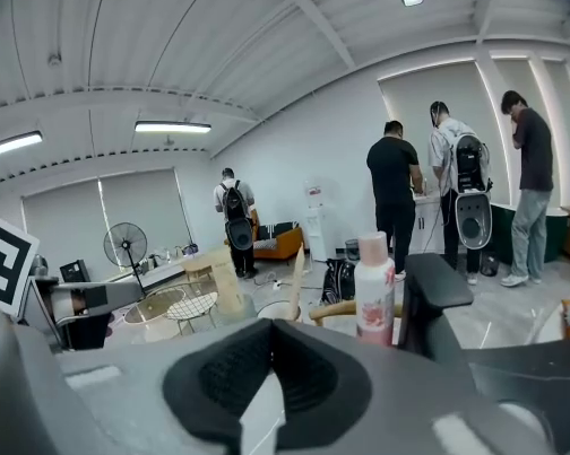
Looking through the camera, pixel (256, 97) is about 2.57 metres away.
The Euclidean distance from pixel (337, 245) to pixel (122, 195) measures 4.50 metres.
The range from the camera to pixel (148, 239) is 3.17 metres.
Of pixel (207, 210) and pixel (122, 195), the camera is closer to pixel (122, 195).
